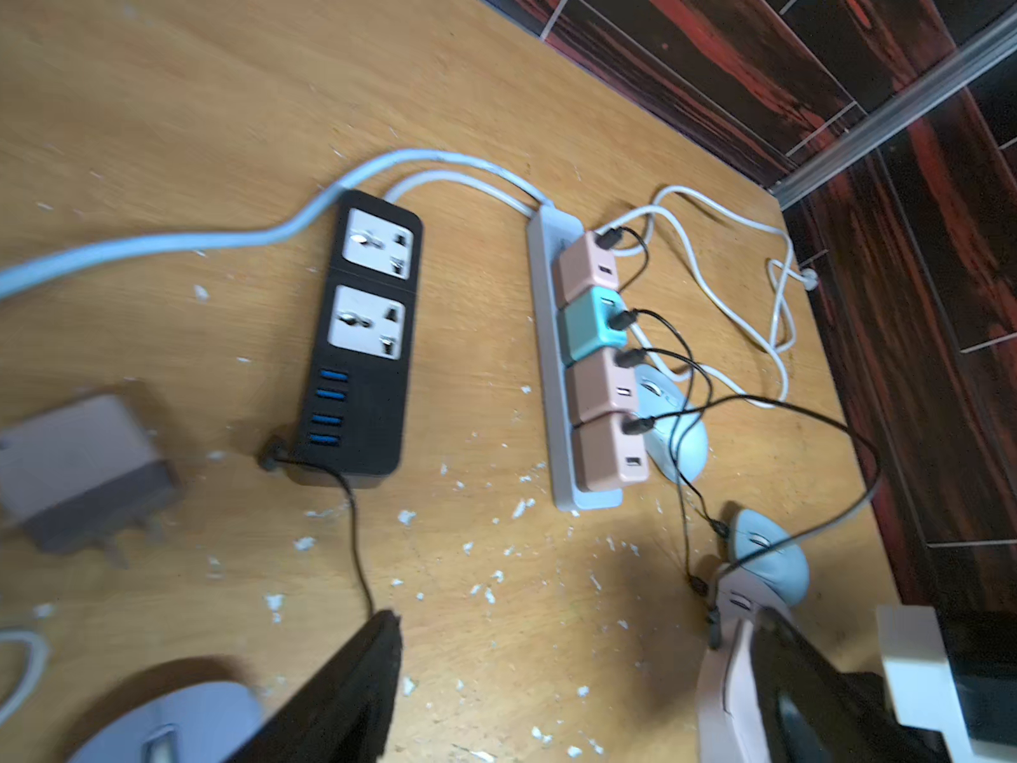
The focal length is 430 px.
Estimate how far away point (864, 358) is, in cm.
66.7
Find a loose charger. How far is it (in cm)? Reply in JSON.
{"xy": [73, 468], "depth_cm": 16.0}
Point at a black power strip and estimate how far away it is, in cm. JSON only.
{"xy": [365, 344], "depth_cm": 22.9}
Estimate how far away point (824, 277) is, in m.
0.726
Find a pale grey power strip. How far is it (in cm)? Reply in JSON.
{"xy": [550, 395], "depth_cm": 31.5}
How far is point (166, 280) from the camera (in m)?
0.212
